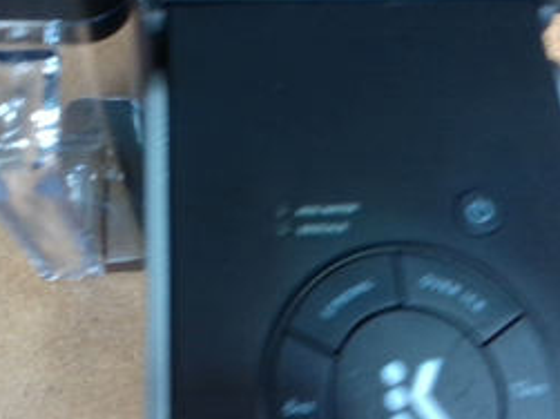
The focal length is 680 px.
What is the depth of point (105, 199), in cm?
34.8
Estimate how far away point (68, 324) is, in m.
0.450
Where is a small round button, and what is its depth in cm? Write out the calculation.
Location: (413, 375)
Edges: (338, 372), (489, 372)
Span in the image = 489 - 338 = 151 px
Actual span ≈ 3.5 cm
Distance from the camera = focal length · actual span / span in the image = 680 · 3.5 / 151 = 15.8 cm
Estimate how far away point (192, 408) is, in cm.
14.9
